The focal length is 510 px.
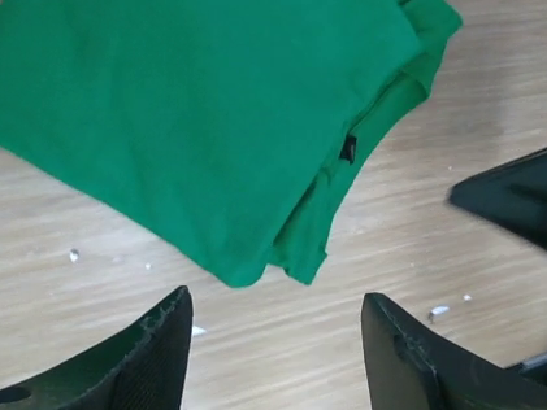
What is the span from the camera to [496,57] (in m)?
0.372

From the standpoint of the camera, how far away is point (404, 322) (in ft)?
0.373

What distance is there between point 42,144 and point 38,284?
88 millimetres

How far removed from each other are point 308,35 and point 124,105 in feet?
0.380

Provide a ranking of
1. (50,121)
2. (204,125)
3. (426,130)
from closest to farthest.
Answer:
(50,121) → (204,125) → (426,130)

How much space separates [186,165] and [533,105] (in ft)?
0.911

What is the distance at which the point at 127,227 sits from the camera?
1.041 feet

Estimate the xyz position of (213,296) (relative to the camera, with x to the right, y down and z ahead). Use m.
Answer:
(-0.041, 0.064, 0.352)

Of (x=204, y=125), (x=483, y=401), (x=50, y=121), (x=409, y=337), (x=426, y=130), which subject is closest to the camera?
(x=483, y=401)

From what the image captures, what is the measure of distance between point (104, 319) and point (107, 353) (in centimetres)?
25.0

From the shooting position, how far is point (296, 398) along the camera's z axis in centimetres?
40.8

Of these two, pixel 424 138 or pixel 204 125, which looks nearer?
pixel 204 125

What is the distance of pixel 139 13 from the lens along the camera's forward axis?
278 mm

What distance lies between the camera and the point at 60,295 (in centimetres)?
31.5

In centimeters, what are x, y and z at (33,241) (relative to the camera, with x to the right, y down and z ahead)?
(-14.0, 2.2, 30.0)

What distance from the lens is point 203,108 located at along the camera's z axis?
0.303 m

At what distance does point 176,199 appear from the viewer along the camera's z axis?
313 mm

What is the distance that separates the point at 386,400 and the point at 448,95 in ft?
0.986

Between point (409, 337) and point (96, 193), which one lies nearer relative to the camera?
point (409, 337)

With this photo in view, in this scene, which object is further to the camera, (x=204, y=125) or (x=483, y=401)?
(x=204, y=125)

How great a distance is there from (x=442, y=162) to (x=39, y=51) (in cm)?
27.7

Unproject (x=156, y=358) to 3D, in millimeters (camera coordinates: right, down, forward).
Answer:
(-24, 32, 105)

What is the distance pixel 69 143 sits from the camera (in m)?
0.285
